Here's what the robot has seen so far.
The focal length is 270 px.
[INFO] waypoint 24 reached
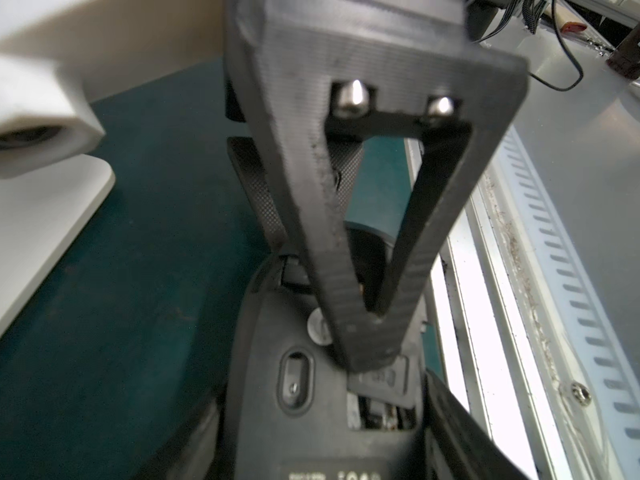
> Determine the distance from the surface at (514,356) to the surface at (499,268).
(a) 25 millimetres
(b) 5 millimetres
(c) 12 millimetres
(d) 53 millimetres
d
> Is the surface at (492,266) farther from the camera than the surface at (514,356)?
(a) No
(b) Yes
b
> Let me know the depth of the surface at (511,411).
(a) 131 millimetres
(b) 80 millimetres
a
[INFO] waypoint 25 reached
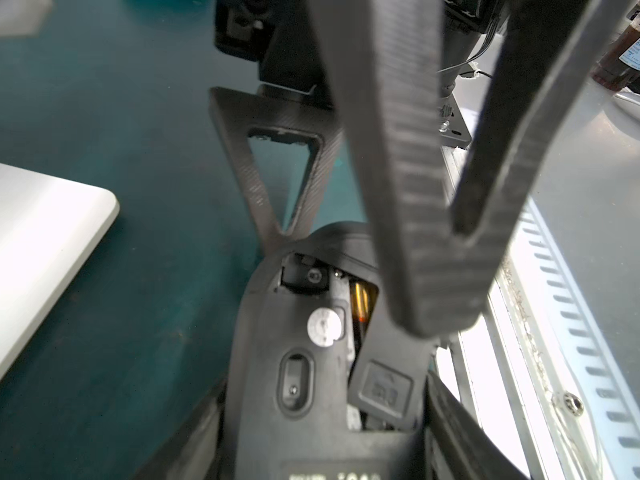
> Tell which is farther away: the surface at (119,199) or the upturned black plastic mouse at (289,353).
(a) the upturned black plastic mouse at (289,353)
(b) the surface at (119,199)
b
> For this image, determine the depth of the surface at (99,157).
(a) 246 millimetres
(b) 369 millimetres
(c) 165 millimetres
c
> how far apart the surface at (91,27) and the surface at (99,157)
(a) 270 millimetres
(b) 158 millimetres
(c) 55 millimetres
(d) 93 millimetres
b
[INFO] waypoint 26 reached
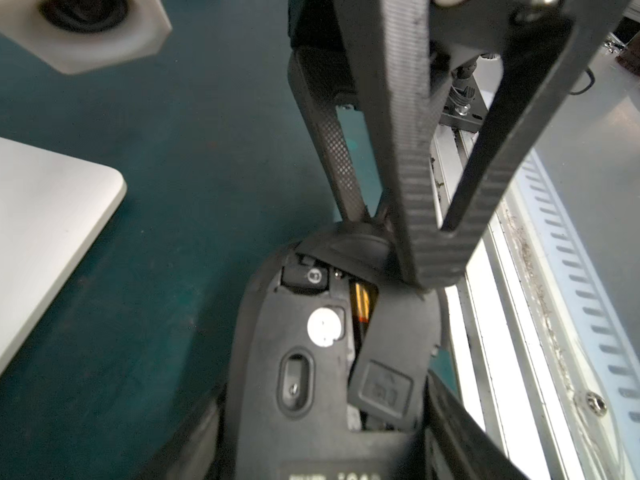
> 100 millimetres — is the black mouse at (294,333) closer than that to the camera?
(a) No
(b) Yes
b
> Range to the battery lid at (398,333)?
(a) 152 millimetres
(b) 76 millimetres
b
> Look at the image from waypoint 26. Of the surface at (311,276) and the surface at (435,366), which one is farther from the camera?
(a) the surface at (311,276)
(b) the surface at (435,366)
b
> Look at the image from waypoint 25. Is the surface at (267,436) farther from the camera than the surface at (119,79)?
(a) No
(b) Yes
a
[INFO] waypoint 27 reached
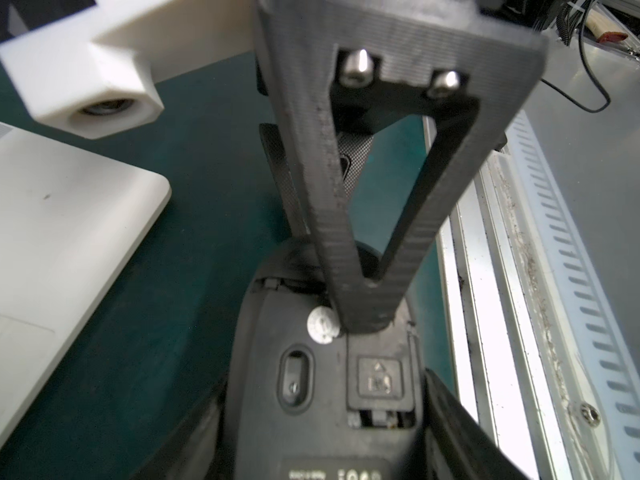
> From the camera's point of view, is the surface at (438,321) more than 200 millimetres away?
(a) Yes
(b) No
b
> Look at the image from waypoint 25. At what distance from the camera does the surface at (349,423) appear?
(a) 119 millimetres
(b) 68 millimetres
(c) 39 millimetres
b
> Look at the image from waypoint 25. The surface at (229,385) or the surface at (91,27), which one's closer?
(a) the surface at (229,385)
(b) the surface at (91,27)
a
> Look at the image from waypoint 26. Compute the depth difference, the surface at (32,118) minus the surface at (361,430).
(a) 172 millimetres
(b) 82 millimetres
b
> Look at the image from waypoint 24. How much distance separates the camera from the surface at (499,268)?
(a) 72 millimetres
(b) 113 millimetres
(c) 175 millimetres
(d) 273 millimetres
c
